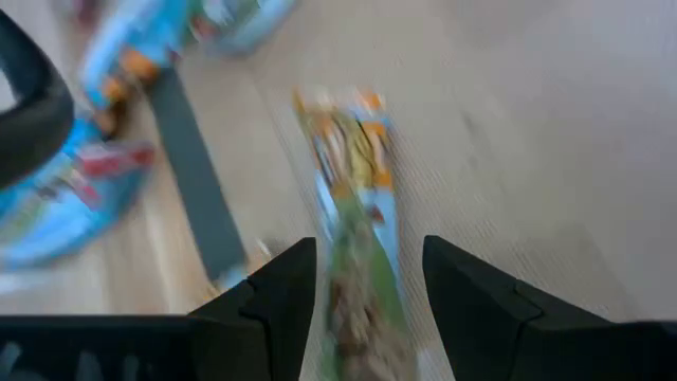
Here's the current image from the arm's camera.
Input: How far does the orange-green-blue bar at (x=354, y=181) sit from the gripper fingertips in meters?
Output: 0.027
